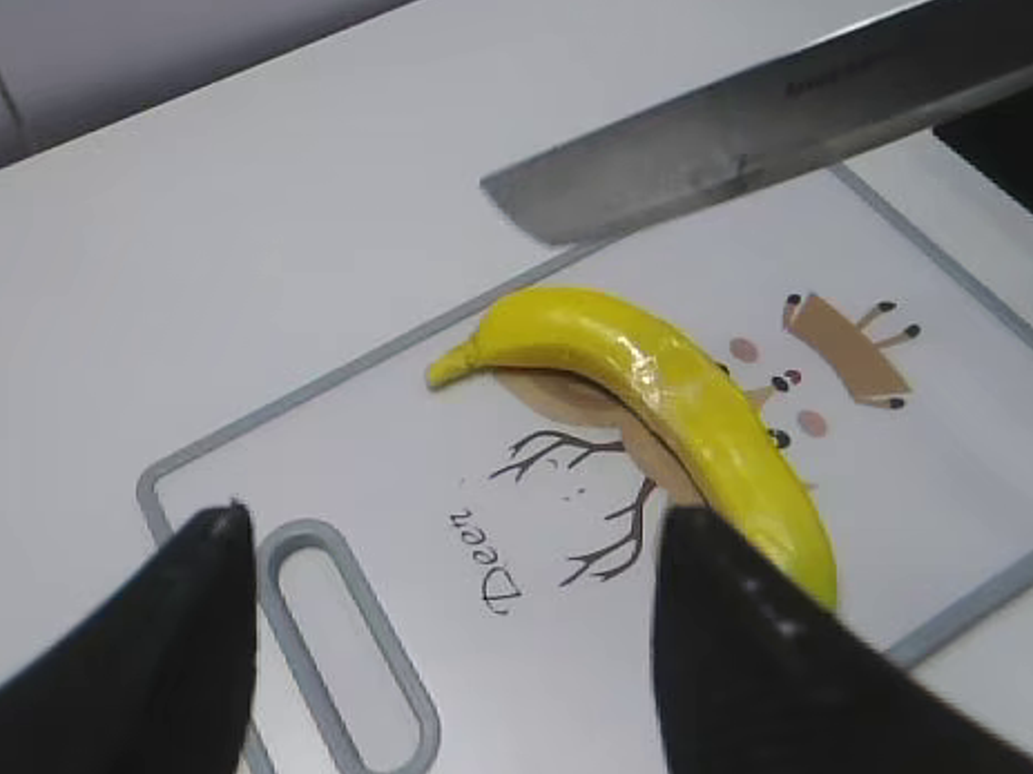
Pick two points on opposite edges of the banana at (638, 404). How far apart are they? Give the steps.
Real span: about 14.9 cm
Endpoints: (483, 318), (810, 501)
Span in the image = sqrt((810 - 483)^2 + (501 - 318)^2) = 375 px
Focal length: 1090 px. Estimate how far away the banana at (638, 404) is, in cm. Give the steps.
Depth = focal length * real span / span in the image = 1090 * 14.9 / 375 = 43.3 cm
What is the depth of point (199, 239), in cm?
55.2
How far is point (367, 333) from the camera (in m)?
0.504
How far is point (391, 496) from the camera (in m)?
0.450
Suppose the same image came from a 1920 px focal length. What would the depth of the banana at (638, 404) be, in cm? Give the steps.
Depth = focal length * real span / span in the image = 1920 * 14.9 / 375 = 76.3 cm
